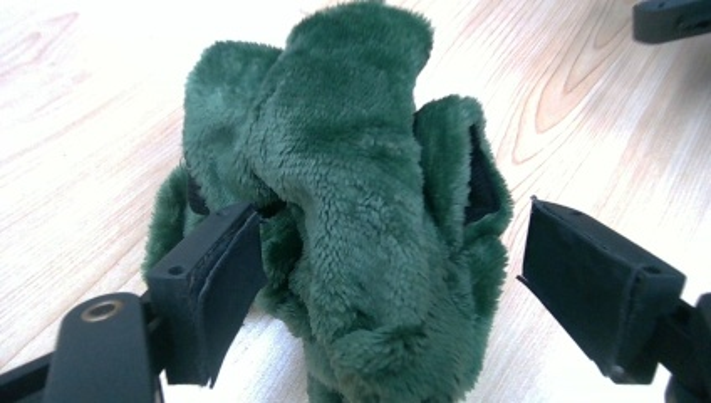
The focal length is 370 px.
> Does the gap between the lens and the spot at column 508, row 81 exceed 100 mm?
Yes.
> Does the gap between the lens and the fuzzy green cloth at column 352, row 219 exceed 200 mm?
No.
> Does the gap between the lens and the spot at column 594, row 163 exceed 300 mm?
No.
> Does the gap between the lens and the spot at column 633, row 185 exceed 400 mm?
No.
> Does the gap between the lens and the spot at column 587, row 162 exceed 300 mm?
No.
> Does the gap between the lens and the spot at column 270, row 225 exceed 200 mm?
No.
